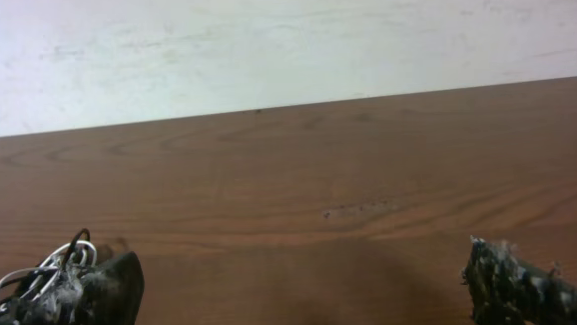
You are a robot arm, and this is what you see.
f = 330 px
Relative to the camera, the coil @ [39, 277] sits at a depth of 29.1 cm.
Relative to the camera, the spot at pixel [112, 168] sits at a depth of 48.8 cm.
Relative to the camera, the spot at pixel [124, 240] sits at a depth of 35.4 cm.
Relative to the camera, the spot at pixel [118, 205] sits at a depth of 40.8 cm.
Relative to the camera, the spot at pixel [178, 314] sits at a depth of 26.9 cm.
